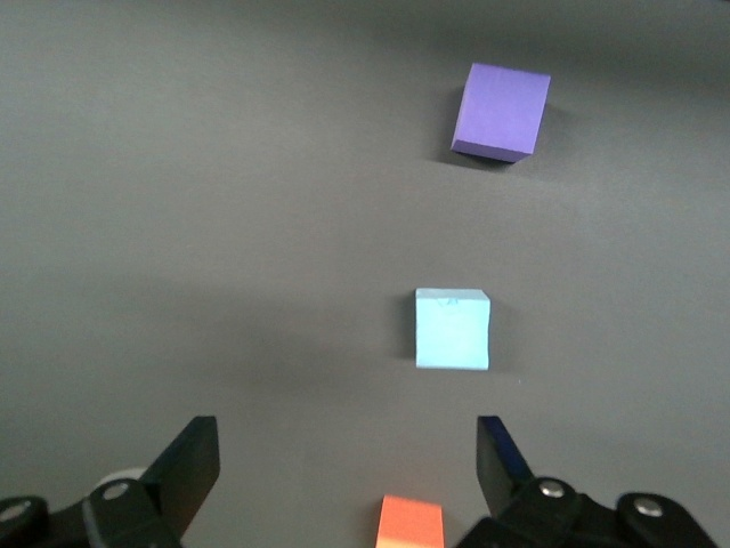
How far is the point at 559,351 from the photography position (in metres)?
0.420

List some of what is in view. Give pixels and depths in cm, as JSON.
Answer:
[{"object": "blue block", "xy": [453, 329], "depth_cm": 38.6}]

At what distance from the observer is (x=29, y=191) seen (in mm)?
461

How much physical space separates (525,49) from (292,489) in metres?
0.489

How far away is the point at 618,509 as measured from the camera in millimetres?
97

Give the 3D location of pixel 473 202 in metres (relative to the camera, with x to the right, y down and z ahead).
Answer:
(0.099, -0.068, 0.413)

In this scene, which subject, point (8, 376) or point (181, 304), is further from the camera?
point (8, 376)

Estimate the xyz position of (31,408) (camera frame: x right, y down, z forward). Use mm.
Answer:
(-379, 149, 491)

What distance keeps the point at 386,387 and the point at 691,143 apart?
0.357 m

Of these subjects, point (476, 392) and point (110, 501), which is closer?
point (110, 501)

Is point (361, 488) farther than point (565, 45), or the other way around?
point (361, 488)

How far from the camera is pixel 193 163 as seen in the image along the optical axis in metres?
0.437

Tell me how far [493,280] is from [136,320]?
0.370 m

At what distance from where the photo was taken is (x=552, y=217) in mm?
406

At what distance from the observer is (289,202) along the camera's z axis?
0.431 metres

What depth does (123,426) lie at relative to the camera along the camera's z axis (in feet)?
1.579

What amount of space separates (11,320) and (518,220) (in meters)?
0.546

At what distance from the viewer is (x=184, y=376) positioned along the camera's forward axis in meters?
0.466
